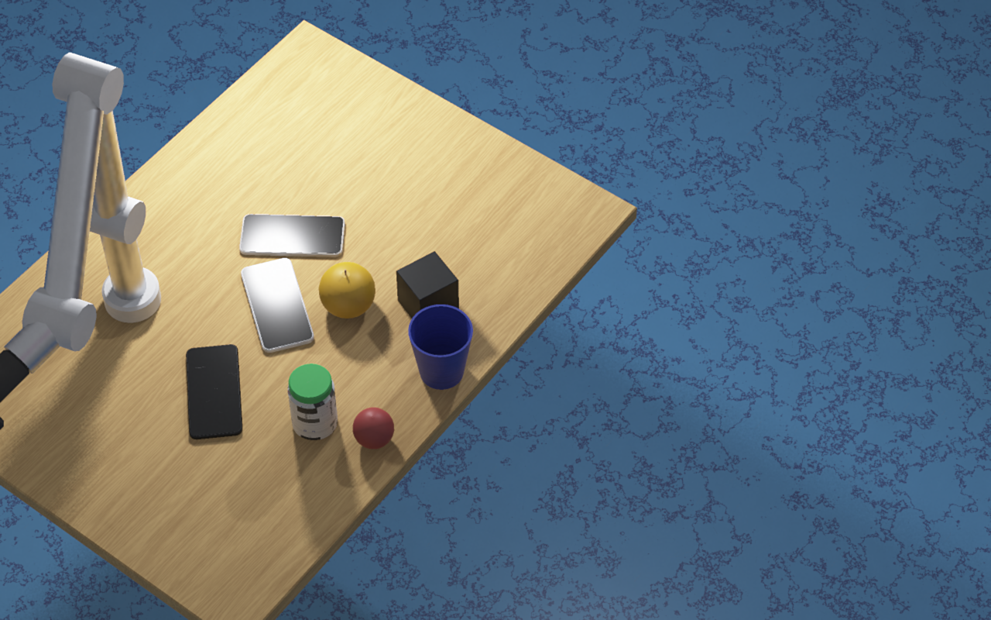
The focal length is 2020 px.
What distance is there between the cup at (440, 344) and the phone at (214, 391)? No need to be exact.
0.3 meters.
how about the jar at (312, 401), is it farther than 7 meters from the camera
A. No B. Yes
A
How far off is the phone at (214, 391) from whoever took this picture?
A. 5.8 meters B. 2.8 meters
B
